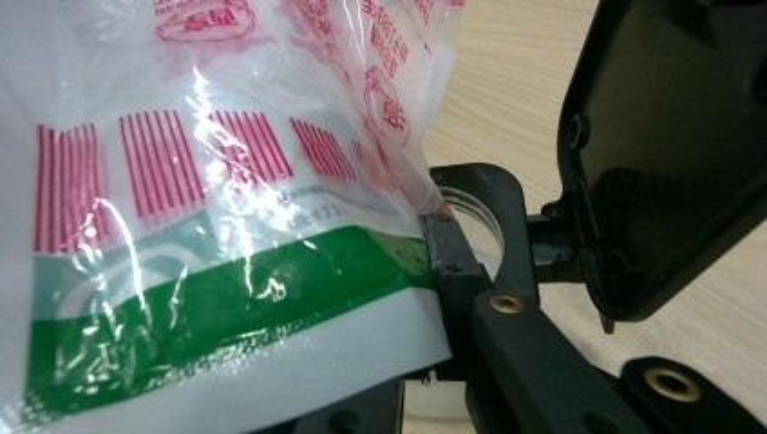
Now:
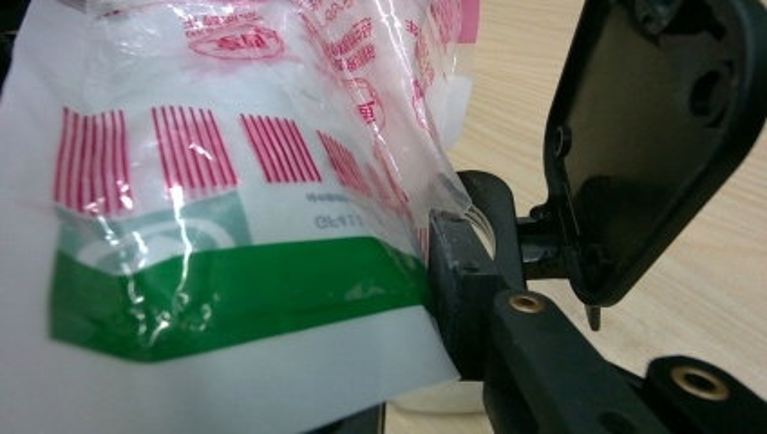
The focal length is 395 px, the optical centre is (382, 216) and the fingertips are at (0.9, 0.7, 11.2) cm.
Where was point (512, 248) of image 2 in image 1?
[522, 249]
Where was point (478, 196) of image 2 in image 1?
[485, 191]
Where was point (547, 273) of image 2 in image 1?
[560, 277]
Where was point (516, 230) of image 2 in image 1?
[526, 229]
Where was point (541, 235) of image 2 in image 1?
[554, 235]
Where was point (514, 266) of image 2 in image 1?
[525, 269]
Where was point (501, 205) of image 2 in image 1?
[510, 201]
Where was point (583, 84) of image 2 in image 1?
[605, 67]
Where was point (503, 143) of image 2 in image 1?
[510, 131]
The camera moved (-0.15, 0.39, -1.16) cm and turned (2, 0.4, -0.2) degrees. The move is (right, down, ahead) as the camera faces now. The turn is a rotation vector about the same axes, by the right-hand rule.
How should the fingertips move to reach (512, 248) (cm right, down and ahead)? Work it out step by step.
In image 1: (522, 249)
Lens distortion: small
With the camera's turn undone = (522, 249) rotated by (-2, -0.4, 0.2) degrees = (519, 263)
Disparity in y = 263 - 248 = 15 px
Pixels from centre = 263 - 216 = 47 px
Depth = (focal length * move down - pixels from centre * move ahead) / disparity = (395 * 0.39 - 47 * (-1.16)) / 15 = (154.05 - (-54.52)) / 15 = 208.57 / 15 = 13.9 cm
Right of the camera = (x - centre x) * depth / focal length = (512 - 382) * 13.9 / 395 = 4.6 cm
Down from the camera = (y - centre y) * depth / focal length = (248 - 216) * 13.9 / 395 = 1.1 cm
From the fingertips = (right, down, depth) - fingertips = (4.6, 1.1, 13.9) - (0.9, 0.7, 11.2) = (3.7, 0.4, 2.7) cm
Would the fingertips close on that exact spot? no
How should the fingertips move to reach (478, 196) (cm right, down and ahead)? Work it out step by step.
In image 1: (485, 191)
Lens distortion: small
With the camera's turn undone = (485, 191) rotated by (-2, -0.4, 0.2) degrees = (482, 205)
Disparity in y = 205 - 196 = 9 px, too small to triangulate
Depth ~ 15.1 cm
Right of the camera = (x - centre x) * depth / focal length = (478 - 382) * 15.1 / 395 = 3.7 cm
Down from the camera = (y - centre y) * depth / focal length = (196 - 216) * 15.1 / 395 = -0.8 cm
From the fingertips = (right, down, depth) - fingertips = (3.7, -0.8, 15.1) - (0.9, 0.7, 11.2) = (2.8, -1.5, 3.9) cm
Would the fingertips close on that exact spot? no
